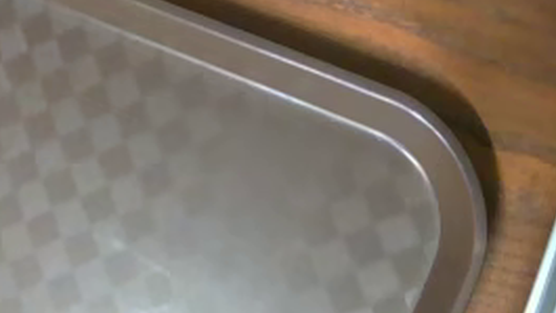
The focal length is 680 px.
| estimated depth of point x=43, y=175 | 26.4 centimeters |
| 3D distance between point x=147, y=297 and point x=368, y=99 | 10.8 centimeters |
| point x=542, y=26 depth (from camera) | 23.4 centimeters |
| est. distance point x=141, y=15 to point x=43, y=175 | 7.3 centimeters |
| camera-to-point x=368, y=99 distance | 23.7 centimeters |
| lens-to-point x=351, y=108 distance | 24.0 centimeters |
